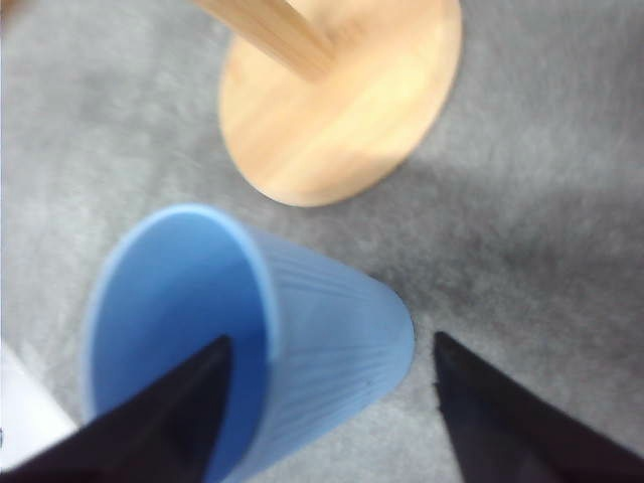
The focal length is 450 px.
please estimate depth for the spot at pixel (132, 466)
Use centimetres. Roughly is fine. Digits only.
7
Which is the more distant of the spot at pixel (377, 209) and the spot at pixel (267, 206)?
spot at pixel (267, 206)
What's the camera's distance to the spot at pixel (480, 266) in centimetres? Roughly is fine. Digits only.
19
